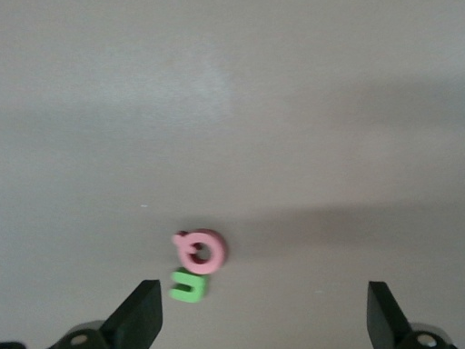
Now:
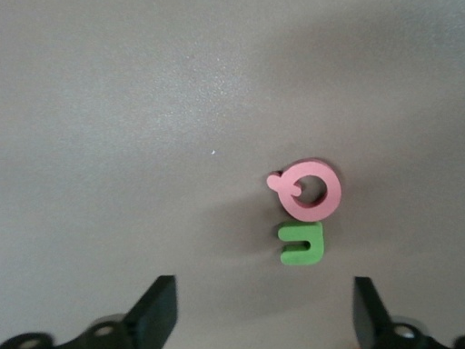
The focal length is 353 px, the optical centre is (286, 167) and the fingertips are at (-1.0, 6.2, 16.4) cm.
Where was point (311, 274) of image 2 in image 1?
[189, 310]
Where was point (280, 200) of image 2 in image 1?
[178, 252]
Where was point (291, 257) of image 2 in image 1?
[178, 294]
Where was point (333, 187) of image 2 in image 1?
[218, 255]
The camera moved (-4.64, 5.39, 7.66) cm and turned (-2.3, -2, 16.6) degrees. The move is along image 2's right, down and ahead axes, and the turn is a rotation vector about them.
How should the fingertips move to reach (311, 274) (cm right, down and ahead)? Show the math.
Same point in image 1: (189, 310)
Lens distortion: small
With the camera's turn undone = (189, 310) rotated by (2.3, 2, -16.6) degrees = (245, 312)
Shift in x = 245 - 311 = -66 px
Pixels from centre = 245 - 286 = -41 px
Depth = (focal length * move right - pixels from centre * move ahead) / shift = (353 * (-4.64) - (-41) * 7.66) / (-66) = (-1637.92 - (-314.06)) / (-66) = -1323.86 / (-66) = 20.1 cm
Right of the camera = (x - centre x) * depth / focal length = (311 - 286) * 20.1 / 353 = 1.4 cm
Down from the camera = (y - centre y) * depth / focal length = (274 - 167) * 20.1 / 353 = 6.1 cm
Offset = (right, down, depth) - fingertips = (1.4, 6.1, 20.1) - (-1.0, 6.2, 16.4) = (2.4, -0.1, 3.7) cm
Between the fingers? no
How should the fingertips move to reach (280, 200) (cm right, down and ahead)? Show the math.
Same point in image 1: (178, 252)
Lens distortion: small
With the camera's turn undone = (178, 252) rotated by (2.3, 2, -16.6) degrees = (218, 262)
Shift in x = 218 - 280 = -62 px
Pixels from centre = 218 - 286 = -68 px
Depth = (focal length * move right - pixels from centre * move ahead) / shift = (353 * (-4.64) - (-68) * 7.66) / (-62) = (-1637.92 - (-520.88)) / (-62) = -1117.04 / (-62) = 18.0 cm
Right of the camera = (x - centre x) * depth / focal length = (280 - 286) * 18.0 / 353 = -0.3 cm
Down from the camera = (y - centre y) * depth / focal length = (200 - 167) * 18.0 / 353 = 1.7 cm
Offset = (right, down, depth) - fingertips = (-0.3, 1.7, 18.0) - (-1.0, 6.2, 16.4) = (0.7, -4.5, 1.6) cm
Between the fingers? no
